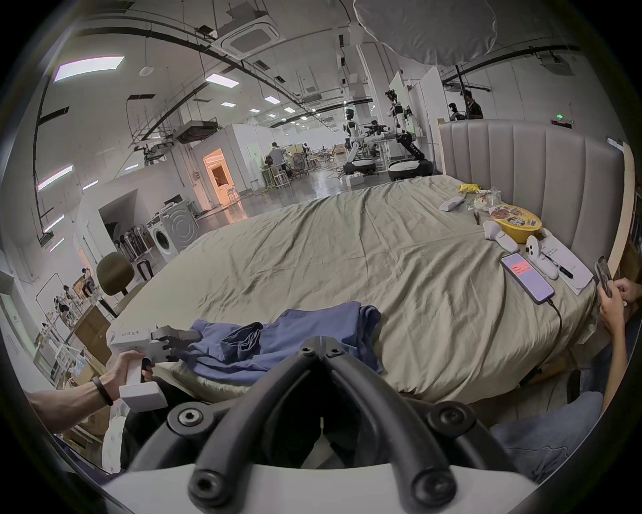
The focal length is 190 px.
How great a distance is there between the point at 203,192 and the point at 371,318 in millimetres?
8641

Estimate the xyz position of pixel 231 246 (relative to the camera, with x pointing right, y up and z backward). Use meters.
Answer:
(-0.462, 0.055, -0.904)

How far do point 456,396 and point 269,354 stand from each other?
1.035ft

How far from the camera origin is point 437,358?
0.767 ft

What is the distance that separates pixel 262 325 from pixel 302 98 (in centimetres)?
856.1

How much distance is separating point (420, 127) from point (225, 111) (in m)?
7.286

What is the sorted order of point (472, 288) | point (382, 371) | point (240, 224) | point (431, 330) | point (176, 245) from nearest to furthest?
point (382, 371) → point (431, 330) → point (472, 288) → point (240, 224) → point (176, 245)

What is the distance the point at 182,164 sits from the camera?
572.4 cm

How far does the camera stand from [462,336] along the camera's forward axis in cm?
24.5

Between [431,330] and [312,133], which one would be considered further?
[312,133]

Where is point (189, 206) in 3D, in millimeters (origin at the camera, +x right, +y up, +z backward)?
(-5379, 2055, -6346)

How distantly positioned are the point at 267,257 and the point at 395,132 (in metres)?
2.760

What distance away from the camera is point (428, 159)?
3.032 meters

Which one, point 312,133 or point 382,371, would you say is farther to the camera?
point 312,133

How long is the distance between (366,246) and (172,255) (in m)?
3.057

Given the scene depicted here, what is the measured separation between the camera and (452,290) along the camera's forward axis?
329 millimetres

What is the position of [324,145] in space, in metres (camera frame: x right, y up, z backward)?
(0.114, 4.314, -6.503)

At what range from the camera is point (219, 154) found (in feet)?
20.506

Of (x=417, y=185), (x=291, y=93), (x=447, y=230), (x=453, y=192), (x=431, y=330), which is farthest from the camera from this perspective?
(x=291, y=93)

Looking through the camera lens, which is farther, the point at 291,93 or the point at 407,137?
the point at 291,93

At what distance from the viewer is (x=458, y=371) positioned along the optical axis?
0.668 feet

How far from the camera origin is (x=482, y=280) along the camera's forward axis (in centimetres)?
31.9

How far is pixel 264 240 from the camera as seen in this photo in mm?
825
